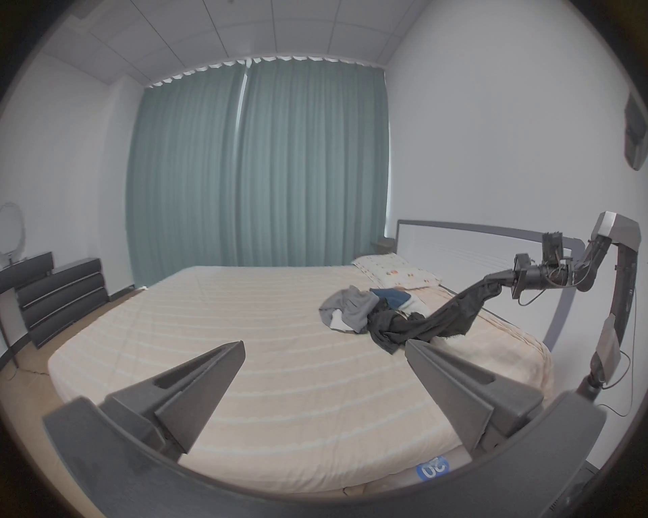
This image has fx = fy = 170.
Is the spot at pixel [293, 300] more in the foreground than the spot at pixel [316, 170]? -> Yes
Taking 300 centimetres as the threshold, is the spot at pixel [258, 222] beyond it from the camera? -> No
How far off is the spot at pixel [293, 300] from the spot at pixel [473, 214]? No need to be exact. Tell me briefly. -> approx 112 centimetres
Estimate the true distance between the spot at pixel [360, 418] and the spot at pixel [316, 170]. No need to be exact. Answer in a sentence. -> That's roughly 191 centimetres.
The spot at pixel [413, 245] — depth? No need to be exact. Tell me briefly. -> 137 centimetres from the camera.
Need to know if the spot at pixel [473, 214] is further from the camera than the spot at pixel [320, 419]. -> Yes
